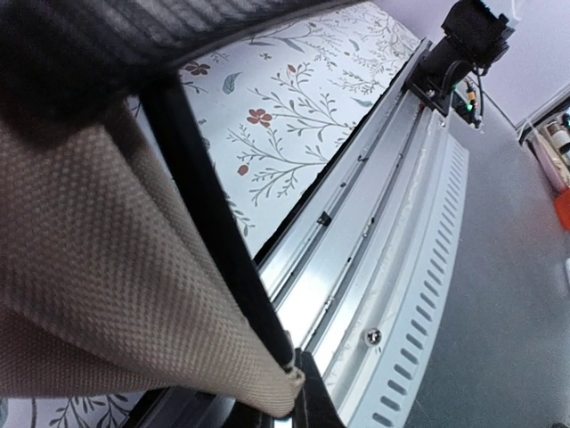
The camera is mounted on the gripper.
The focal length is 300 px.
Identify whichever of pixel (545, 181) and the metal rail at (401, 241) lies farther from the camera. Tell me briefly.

Probably pixel (545, 181).

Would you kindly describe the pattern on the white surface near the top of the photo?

It is a white surface decorated with a floral pattern of thin branches, leaves and reddish flowers.

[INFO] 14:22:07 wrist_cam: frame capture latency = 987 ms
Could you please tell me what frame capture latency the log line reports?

The log line reports a frame capture latency of 987 ms.

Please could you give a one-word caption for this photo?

Rails

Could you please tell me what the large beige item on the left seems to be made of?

It seems to be made of a woven or mesh-like fabric.

